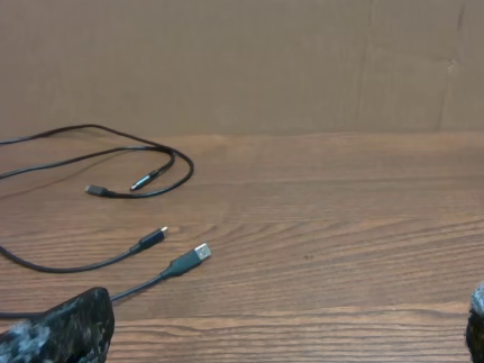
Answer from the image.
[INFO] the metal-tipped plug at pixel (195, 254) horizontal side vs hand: left
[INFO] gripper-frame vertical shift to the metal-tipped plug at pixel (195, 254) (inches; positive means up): -5.5
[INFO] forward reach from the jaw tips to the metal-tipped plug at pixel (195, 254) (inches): 8.1
